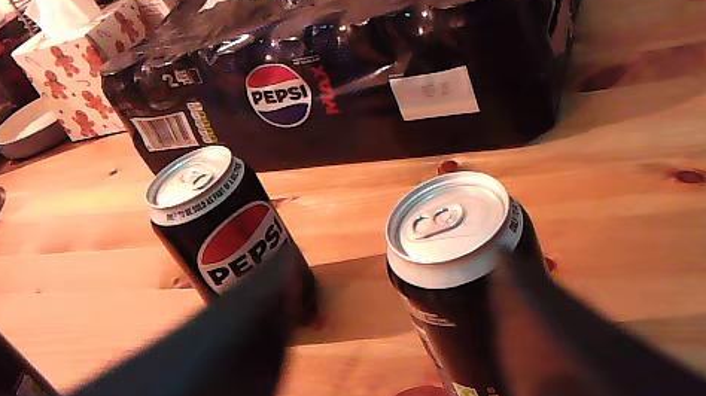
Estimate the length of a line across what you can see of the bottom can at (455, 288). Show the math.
Physical size ≈ 9.7 cm
Edges: (446, 388), (467, 171)
Size in the image = √((467 − 446)² + (388 − 171)²) = 218 px
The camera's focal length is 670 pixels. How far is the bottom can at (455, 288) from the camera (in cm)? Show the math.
Distance = focal length × physical size / size in the image = 670 × 9.7 / 218 = 29.8 cm
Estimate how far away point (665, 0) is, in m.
0.58
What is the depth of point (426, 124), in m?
0.50
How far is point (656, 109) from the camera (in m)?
0.47
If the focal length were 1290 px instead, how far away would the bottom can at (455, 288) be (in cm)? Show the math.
Distance = focal length × physical size / size in the image = 1290 × 9.7 / 218 = 57.4 cm
